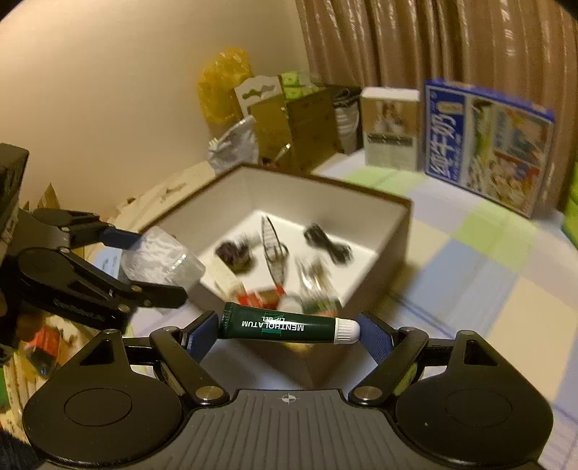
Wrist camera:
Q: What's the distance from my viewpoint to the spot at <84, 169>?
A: Maybe 47.5 in.
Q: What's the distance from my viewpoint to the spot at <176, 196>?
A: Maybe 54.9 in.
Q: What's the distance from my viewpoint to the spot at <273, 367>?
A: Maybe 12.3 in.
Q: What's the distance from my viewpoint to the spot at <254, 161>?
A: Maybe 48.9 in.
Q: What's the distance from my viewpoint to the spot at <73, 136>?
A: Maybe 41.9 in.
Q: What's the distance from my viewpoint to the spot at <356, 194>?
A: Maybe 15.1 in.
